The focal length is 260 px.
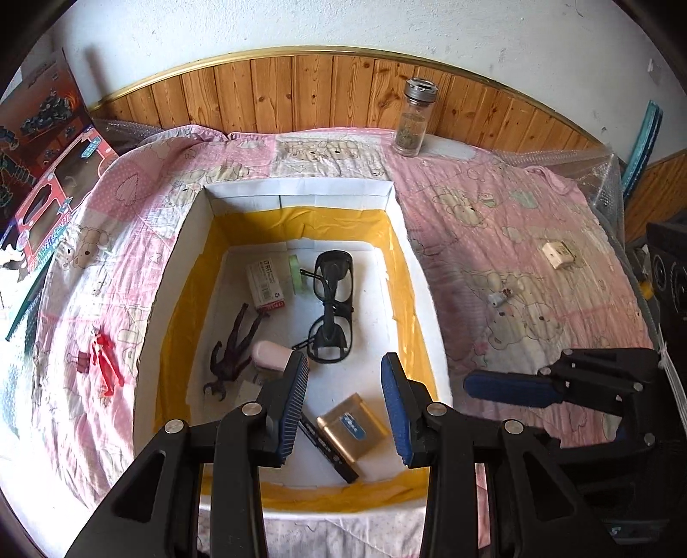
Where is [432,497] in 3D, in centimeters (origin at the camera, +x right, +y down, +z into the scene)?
(2.3, 5.3, 5.0)

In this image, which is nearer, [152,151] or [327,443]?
[327,443]

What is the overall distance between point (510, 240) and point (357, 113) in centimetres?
45.2

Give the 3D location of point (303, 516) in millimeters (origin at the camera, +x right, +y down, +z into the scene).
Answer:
(-23, 134, 114)

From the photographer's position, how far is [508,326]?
1.072 feet

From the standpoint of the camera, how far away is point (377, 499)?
14.0cm

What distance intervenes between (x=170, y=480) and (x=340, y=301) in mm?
276

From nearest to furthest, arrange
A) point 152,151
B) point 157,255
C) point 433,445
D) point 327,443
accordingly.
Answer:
point 433,445 → point 327,443 → point 157,255 → point 152,151

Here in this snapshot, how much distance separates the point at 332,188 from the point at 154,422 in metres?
0.290

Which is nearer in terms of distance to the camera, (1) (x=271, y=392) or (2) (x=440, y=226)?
(1) (x=271, y=392)

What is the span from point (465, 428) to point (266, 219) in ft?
1.010

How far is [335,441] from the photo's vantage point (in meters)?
0.205

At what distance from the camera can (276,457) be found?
66 millimetres

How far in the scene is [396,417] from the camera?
85 millimetres

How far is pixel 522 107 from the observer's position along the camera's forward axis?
455mm

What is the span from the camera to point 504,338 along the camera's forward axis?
0.317 metres

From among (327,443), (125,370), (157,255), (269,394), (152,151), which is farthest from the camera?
(152,151)

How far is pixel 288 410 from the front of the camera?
0.084 m

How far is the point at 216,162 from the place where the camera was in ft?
1.606

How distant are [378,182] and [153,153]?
51.1 centimetres

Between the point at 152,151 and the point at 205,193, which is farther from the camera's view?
the point at 152,151

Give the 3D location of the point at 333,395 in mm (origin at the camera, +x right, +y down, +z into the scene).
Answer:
(-11, 111, 270)

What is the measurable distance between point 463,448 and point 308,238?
321 mm
